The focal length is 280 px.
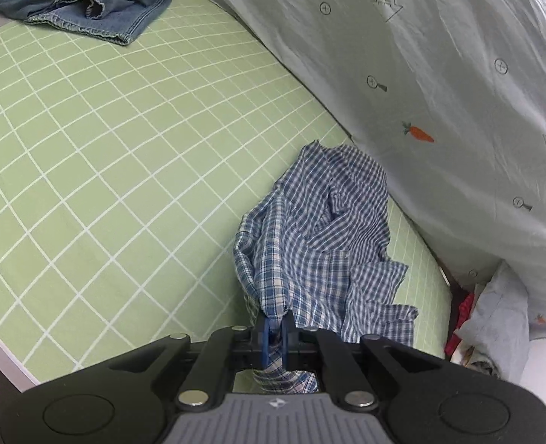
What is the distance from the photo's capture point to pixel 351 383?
6.1 centimetres

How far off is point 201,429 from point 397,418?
42mm

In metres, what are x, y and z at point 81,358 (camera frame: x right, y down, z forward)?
(-0.159, 0.107, 0.172)

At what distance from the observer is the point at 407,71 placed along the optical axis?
43.1cm

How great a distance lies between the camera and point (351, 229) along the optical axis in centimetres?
38.1

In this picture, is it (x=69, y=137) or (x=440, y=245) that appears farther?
(x=440, y=245)

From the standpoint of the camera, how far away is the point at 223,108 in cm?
38.6

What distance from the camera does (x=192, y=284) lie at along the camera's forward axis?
263 mm

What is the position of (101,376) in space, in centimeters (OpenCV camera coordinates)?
(-4.7, 4.1, 5.8)

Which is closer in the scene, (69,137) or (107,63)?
(69,137)

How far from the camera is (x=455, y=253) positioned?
638 mm

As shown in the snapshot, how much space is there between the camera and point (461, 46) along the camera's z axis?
33.5 cm

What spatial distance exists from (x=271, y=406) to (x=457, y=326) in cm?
76.9

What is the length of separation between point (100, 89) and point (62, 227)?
0.182 meters

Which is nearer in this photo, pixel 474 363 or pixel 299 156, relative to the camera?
pixel 299 156

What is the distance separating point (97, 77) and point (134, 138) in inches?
4.49

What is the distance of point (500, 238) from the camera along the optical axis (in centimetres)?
50.5

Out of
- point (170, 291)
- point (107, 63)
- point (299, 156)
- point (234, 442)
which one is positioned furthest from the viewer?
point (299, 156)

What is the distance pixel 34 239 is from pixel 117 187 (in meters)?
0.099

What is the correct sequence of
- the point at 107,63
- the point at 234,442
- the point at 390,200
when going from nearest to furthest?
the point at 234,442 → the point at 107,63 → the point at 390,200

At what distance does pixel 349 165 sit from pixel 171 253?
0.322 metres

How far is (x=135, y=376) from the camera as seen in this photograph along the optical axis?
6.1cm

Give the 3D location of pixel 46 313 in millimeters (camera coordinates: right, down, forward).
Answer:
(-187, 69, 167)
